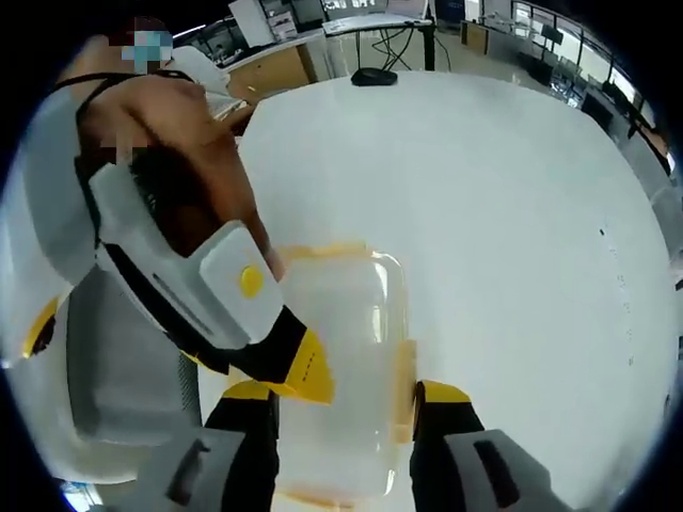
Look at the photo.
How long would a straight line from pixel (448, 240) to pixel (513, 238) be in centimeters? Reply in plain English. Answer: I'd say 8.3 centimetres.
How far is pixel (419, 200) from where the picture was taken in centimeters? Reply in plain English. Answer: The camera is 23.0 centimetres from pixel (419, 200).
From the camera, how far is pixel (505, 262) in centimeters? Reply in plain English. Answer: Looks like 18.8 centimetres.
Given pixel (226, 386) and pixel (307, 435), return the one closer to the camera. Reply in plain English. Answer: Going with pixel (307, 435).
